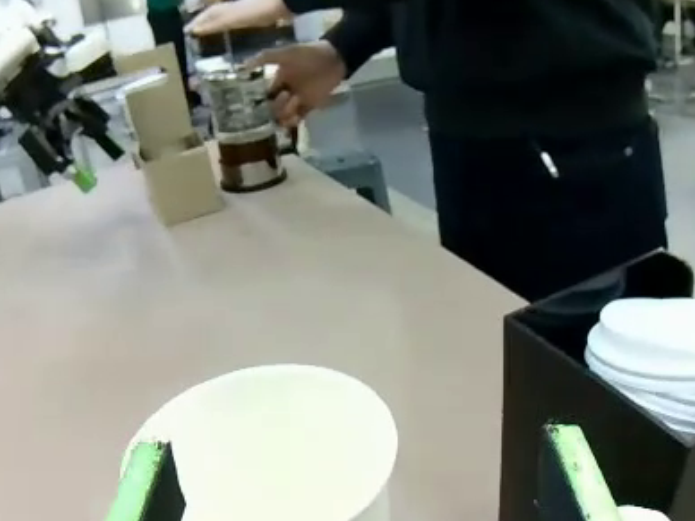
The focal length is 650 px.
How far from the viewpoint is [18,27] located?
654mm

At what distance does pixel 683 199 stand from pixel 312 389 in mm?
3192

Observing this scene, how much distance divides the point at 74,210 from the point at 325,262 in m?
0.499

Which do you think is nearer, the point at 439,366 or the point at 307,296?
the point at 439,366

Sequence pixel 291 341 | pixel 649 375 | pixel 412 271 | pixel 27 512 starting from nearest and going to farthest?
pixel 649 375, pixel 27 512, pixel 291 341, pixel 412 271

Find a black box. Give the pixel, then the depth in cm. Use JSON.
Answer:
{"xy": [642, 432], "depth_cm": 21.4}

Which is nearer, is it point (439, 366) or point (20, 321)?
point (439, 366)

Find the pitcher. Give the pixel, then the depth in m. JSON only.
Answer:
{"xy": [240, 110], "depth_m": 0.866}

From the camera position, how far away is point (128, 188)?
1.002m

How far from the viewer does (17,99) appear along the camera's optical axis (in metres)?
0.681

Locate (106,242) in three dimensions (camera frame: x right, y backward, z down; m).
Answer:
(-0.313, -0.811, -0.025)

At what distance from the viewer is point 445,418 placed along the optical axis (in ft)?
1.415

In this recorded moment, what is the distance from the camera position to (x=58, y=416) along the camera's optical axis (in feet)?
1.593

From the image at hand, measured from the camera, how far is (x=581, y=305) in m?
0.301

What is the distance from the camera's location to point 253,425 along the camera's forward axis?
0.234m

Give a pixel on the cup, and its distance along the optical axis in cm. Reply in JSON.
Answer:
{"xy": [285, 512], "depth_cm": 24.1}

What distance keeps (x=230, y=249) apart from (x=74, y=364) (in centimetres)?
23.5

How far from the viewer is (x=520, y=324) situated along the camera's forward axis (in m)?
0.274

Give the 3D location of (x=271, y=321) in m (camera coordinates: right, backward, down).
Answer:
(-0.068, -0.577, 0.054)

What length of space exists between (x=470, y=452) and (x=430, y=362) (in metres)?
0.104
